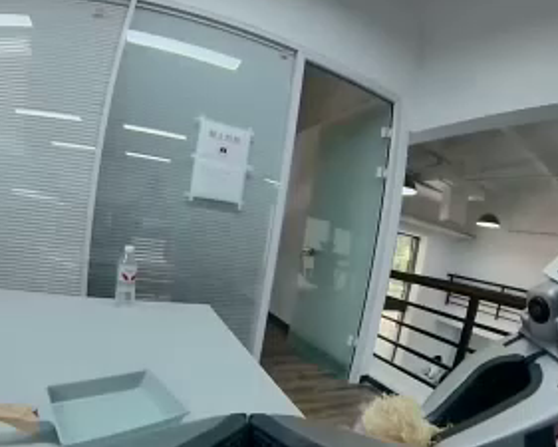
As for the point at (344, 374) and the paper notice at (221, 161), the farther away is the point at (344, 374).
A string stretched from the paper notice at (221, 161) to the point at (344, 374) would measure 1.76 meters.
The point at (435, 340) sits 1.95 meters from the camera.
